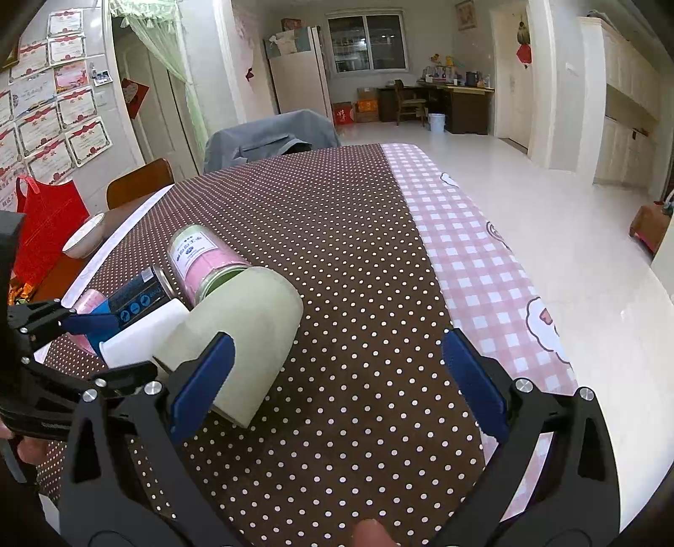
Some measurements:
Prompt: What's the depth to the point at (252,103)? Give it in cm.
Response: about 216.8 centimeters

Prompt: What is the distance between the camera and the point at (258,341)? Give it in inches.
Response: about 5.8 inches

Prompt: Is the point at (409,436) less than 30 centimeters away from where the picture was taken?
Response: yes

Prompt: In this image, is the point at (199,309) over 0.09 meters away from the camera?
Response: yes

